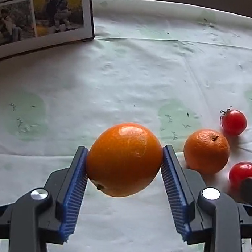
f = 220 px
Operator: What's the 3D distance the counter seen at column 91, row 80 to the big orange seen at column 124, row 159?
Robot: approx 6.4 inches
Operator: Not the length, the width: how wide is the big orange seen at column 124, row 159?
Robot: I'd put it at 1.6 inches.
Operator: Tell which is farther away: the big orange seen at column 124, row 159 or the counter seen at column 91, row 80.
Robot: That would be the counter.
